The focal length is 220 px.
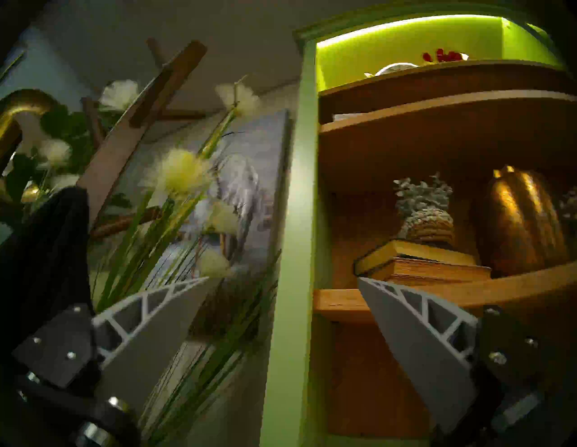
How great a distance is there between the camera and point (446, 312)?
0.066m

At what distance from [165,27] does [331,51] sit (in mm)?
1007

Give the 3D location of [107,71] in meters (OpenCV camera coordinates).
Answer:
(-1.262, -1.072, 1.241)

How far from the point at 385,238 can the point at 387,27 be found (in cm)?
84.8

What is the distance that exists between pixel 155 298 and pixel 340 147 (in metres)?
0.542

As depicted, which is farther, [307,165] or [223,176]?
[223,176]

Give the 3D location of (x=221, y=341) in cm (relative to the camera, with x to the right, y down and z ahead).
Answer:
(-16.5, 31.5, 54.9)

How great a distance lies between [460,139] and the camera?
45.8 cm

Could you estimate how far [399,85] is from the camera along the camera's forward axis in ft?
1.671

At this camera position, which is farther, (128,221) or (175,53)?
(175,53)

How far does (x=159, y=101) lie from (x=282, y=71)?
3.519ft

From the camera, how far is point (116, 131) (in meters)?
0.375

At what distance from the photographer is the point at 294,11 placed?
980 millimetres

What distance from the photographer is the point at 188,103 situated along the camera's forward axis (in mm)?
1497

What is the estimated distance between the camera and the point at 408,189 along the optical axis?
17.42 inches

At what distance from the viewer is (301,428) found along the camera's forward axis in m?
0.221

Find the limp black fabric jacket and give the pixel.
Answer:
(47, 249)
